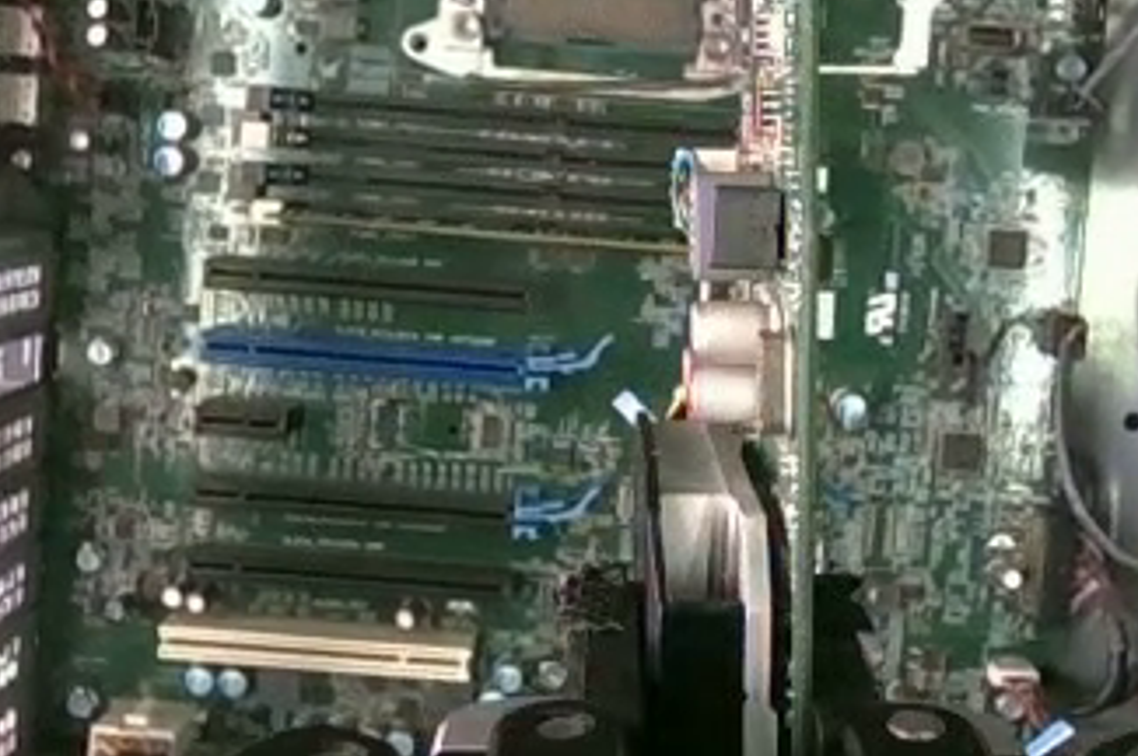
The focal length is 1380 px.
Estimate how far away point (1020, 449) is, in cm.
39.2
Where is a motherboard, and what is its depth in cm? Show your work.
Pixel: (463, 176)
Edge pixels: (60, 161), (1080, 221)
Span in the image = √((1080 - 60)² + (221 - 161)²) = 1022 px
Real span ≈ 28.6 cm
Distance from the camera = focal length · real span / span in the image = 1380 · 28.6 / 1022 = 38.6 cm
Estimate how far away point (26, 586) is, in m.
0.378
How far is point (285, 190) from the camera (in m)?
0.380
